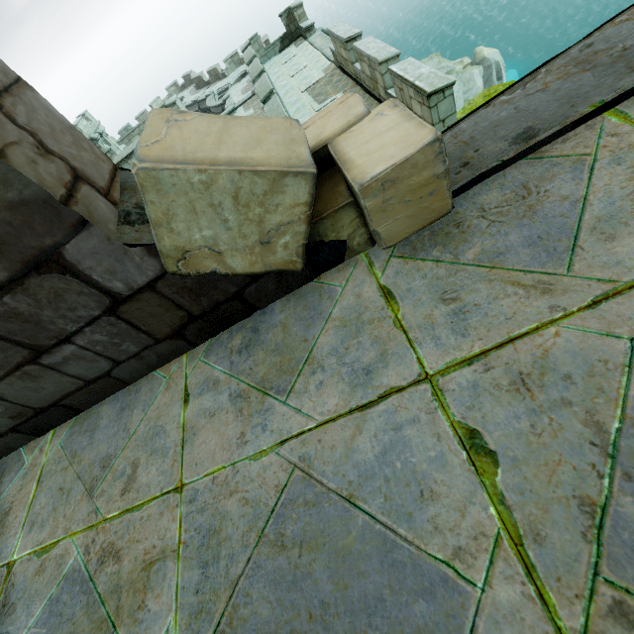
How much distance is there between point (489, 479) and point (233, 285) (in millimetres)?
1337

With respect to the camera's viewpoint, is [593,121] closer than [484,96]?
Yes

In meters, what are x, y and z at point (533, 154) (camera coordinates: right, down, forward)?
(1.00, -0.75, 1.46)

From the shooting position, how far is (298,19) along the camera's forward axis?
17281mm

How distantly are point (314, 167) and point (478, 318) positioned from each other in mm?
851

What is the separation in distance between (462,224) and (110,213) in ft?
5.16

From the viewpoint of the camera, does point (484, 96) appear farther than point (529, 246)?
Yes

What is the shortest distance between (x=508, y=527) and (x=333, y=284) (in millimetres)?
1159

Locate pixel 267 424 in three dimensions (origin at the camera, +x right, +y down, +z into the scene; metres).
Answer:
(-0.22, 0.48, 1.40)

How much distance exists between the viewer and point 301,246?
1.46 metres

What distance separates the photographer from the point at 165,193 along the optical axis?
3.90 ft

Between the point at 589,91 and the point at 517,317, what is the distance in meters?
1.22

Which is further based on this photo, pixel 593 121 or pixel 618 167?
pixel 593 121

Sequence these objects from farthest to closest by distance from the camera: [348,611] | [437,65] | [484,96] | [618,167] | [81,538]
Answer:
[437,65]
[484,96]
[81,538]
[618,167]
[348,611]

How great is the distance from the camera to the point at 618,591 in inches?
28.8

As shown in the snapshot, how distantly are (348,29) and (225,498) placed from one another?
1480cm

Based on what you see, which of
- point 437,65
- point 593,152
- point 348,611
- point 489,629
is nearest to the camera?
point 489,629

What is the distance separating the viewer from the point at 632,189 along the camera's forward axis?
1171mm

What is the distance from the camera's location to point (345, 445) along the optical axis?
1195 millimetres

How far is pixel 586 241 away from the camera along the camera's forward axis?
1155 mm

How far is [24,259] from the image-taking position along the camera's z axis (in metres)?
1.27

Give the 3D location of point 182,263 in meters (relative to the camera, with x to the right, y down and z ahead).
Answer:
(-0.61, -0.24, 1.44)

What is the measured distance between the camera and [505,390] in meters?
1.04
